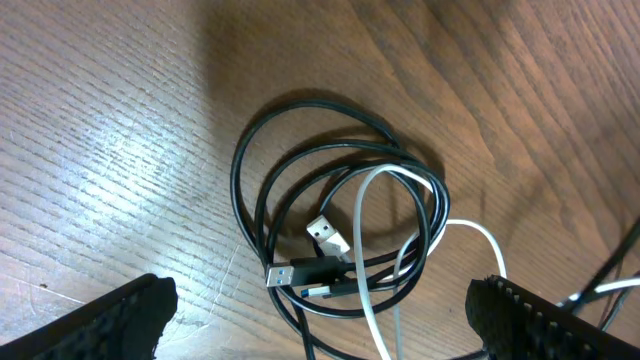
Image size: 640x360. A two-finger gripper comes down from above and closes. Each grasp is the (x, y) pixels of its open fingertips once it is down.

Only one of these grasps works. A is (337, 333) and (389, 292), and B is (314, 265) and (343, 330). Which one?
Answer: A

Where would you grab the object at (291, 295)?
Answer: [[254, 299], [383, 273]]

